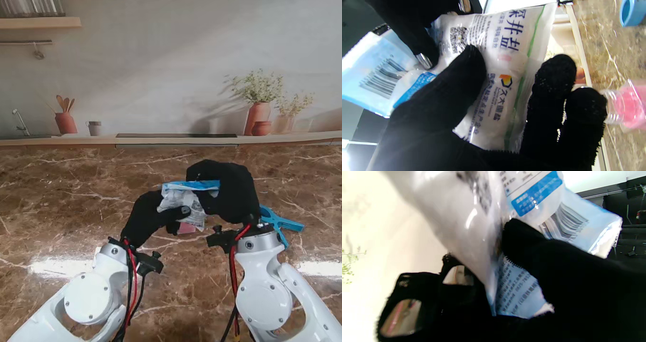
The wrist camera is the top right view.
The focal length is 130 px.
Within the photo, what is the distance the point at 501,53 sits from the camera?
8.8 centimetres

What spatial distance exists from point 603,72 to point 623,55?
0.370 feet

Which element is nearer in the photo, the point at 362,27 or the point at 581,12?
the point at 581,12

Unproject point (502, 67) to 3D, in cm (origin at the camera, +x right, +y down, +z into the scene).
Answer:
(0.5, -1.3, 8.7)

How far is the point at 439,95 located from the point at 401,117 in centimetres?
2.0

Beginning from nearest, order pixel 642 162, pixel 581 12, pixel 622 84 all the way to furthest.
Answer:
pixel 642 162 < pixel 622 84 < pixel 581 12

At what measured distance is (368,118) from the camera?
180.5 centimetres

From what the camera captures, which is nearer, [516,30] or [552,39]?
[516,30]

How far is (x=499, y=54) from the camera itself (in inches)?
3.46

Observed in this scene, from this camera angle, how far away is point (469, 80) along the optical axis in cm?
8.1

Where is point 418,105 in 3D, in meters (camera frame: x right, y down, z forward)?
(-0.038, 0.009, 0.064)

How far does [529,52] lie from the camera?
0.287 feet

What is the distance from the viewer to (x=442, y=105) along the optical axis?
2.70 inches

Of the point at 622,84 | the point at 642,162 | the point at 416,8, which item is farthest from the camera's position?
the point at 622,84

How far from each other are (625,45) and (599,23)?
17.5 centimetres

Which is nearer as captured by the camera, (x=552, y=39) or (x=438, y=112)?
(x=438, y=112)

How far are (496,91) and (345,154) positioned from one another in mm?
2589

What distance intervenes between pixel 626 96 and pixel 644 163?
9.42 inches

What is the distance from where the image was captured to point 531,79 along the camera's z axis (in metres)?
0.090

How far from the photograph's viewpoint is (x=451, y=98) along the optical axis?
7.2cm

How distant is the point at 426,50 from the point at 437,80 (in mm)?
73

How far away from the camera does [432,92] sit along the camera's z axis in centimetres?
6.9

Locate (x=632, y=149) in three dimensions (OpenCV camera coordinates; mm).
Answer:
(331, 151, 308)
